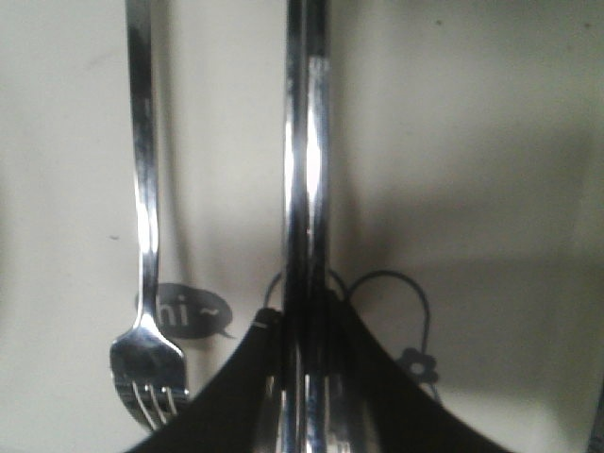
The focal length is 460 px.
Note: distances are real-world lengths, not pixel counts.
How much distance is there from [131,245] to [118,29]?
0.063 m

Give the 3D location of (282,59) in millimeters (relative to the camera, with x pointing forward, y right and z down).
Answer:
(122, -4, -41)

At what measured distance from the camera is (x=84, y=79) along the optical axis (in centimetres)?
13.5

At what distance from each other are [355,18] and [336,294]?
0.073 metres

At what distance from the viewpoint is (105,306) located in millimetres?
151

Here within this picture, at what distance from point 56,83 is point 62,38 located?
13 millimetres

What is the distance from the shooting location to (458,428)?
0.065 m

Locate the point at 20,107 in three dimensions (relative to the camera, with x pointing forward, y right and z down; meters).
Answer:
(0.142, -0.084, -0.033)

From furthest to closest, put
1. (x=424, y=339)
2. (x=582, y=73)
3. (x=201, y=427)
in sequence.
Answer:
1. (x=424, y=339)
2. (x=582, y=73)
3. (x=201, y=427)

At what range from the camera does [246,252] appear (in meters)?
0.137

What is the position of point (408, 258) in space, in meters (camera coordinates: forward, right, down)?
(0.126, 0.030, 0.012)

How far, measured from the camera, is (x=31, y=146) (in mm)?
144

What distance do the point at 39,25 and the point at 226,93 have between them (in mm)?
59

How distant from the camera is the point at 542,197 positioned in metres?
0.116

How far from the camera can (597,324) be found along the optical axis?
4.68 inches

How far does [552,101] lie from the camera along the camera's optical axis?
0.364 ft

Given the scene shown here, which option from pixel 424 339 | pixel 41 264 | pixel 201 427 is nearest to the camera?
pixel 201 427

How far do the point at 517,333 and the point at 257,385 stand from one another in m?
0.079

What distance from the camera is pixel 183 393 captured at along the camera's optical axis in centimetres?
13.8

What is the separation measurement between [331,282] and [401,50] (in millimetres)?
65

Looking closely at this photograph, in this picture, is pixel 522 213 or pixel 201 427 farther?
pixel 522 213

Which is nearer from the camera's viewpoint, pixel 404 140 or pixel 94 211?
pixel 404 140

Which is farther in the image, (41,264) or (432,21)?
(41,264)
